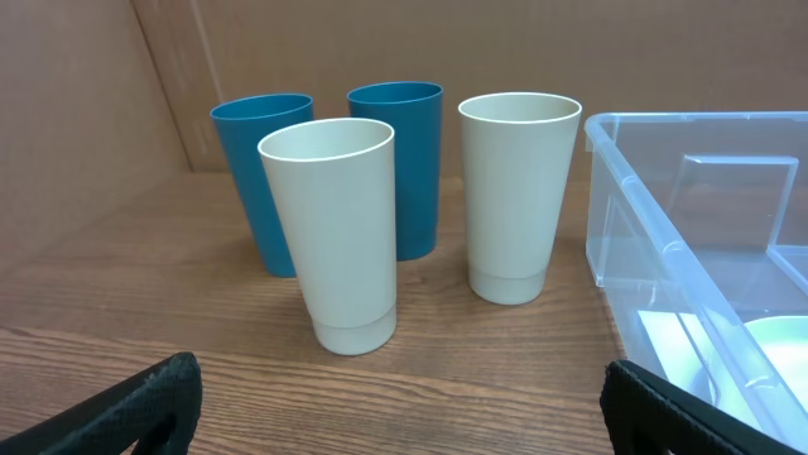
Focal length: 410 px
gripper nearer the blue cup located at 392,109 vs the container located at 697,231: the blue cup
